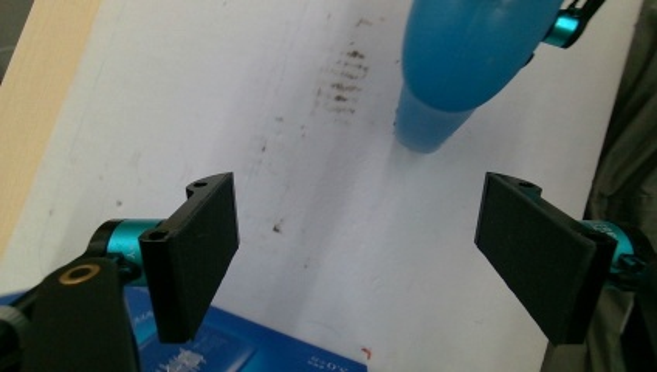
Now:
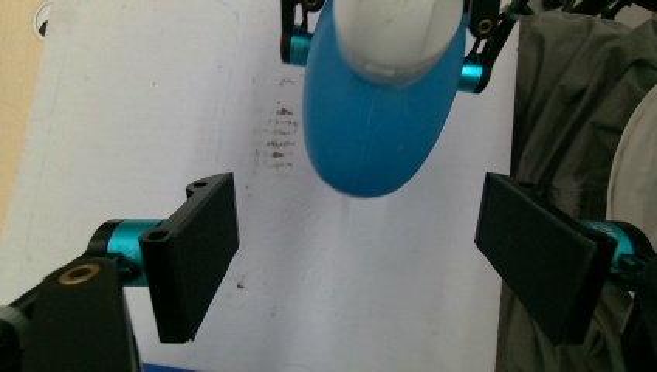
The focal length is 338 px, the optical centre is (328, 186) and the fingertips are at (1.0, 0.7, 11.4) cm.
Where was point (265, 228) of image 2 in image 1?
[314, 174]
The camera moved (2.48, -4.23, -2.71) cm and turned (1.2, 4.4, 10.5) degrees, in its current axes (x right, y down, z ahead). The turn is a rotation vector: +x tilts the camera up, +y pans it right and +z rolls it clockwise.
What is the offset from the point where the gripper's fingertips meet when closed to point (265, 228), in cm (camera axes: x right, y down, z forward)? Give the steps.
Match in image 1: (314, 174)
Lens distortion: small
With the camera's turn undone = (314, 174) rotated by (-1.2, -4.4, -10.5) degrees = (287, 186)
Disparity in y = 186 - 228 = -42 px
Pixels from centre = 186 - 186 = 0 px
Depth = (focal length * move down - pixels from centre * move ahead) / disparity = (338 * (-4.23) - 0 * (-2.71)) / (-42) = (-1429.74 - 0) / (-42) = -1429.74 / (-42) = 34.0 cm
Right of the camera = (x - centre x) * depth / focal length = (265 - 328) * 34.0 / 338 = -6.3 cm
Down from the camera = (y - centre y) * depth / focal length = (228 - 186) * 34.0 / 338 = 4.2 cm
Offset = (right, down, depth) - fingertips = (-6.3, 4.2, 34.0) - (1.0, 0.7, 11.4) = (-7.3, 3.5, 22.6) cm
Between the fingers? no
